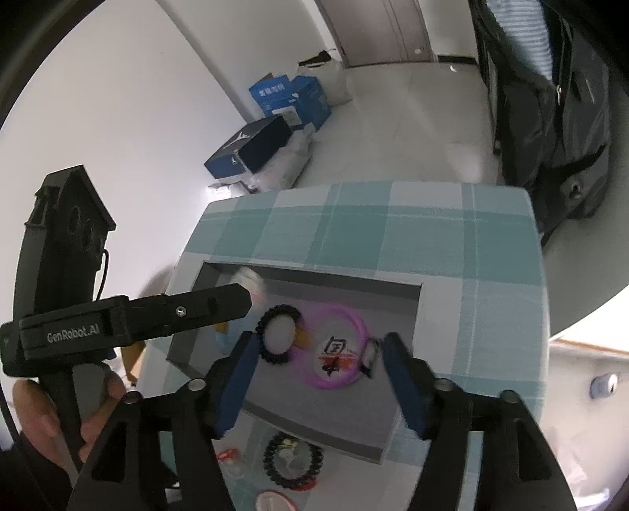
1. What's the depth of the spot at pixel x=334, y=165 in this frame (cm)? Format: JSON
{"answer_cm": 97.8}
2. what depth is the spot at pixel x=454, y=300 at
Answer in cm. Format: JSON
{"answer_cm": 16.7}
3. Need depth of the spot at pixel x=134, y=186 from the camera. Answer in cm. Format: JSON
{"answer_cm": 70.5}
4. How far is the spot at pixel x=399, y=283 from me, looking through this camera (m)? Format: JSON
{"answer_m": 0.127}
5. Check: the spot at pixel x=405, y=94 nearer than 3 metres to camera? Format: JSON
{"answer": true}
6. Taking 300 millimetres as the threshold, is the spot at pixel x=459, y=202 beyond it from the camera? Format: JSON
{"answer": false}
